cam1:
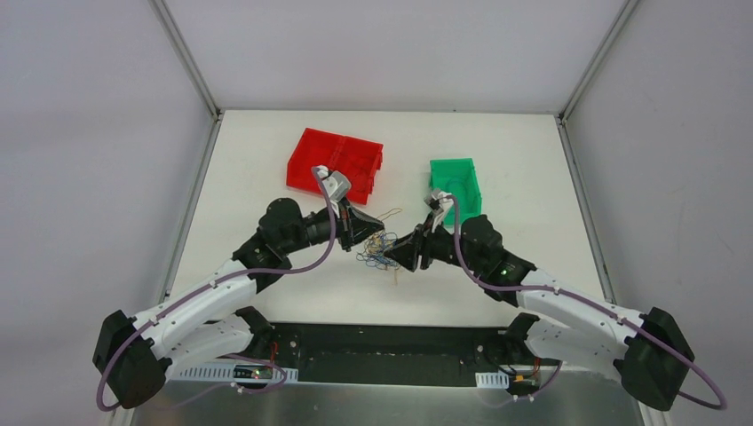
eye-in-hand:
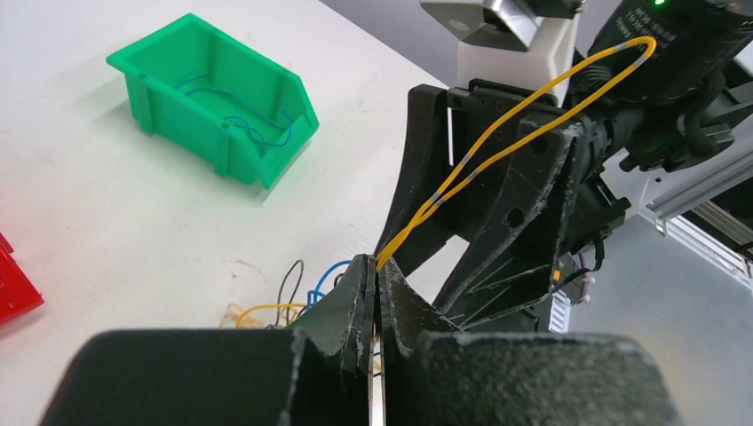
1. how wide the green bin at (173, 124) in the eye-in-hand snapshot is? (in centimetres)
Side to side, the width of the green bin at (173, 124) in the eye-in-hand snapshot is about 13.1 cm.
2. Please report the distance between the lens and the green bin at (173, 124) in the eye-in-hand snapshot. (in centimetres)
The green bin at (173, 124) in the eye-in-hand snapshot lies at roughly 39.1 cm from the camera.
